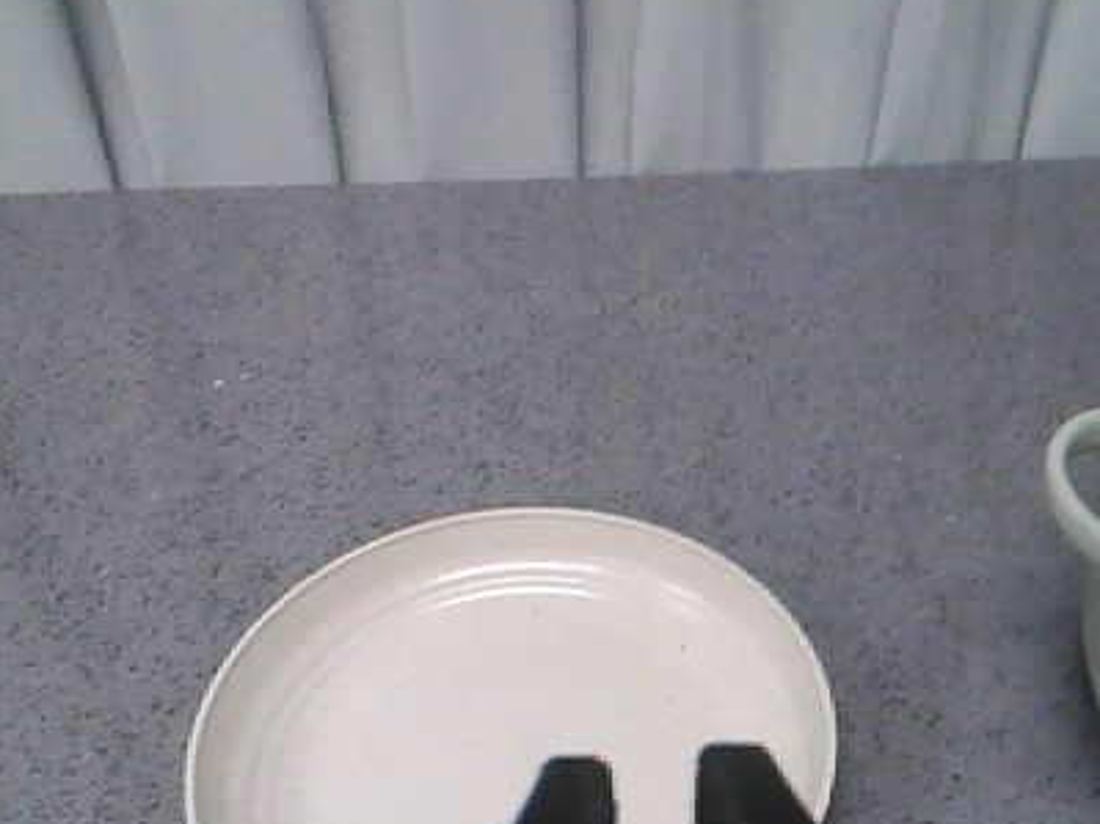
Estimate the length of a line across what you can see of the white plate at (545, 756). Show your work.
True size ≈ 19.3 cm
Opposite edges: (188, 760), (833, 753)
Size in pixels = √((833 − 188)² + (760 − 753)²) = 645 px
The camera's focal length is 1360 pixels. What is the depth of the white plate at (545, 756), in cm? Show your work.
Depth = focal length × true size ÷ size in pixels = 1360 × 19.3 ÷ 645 = 40.7 cm
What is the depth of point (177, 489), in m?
0.549
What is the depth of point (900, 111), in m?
0.733
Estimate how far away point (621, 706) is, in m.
0.451
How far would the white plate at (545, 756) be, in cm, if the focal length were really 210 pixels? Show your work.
Depth = focal length × true size ÷ size in pixels = 210 × 19.3 ÷ 645 = 6.3 cm
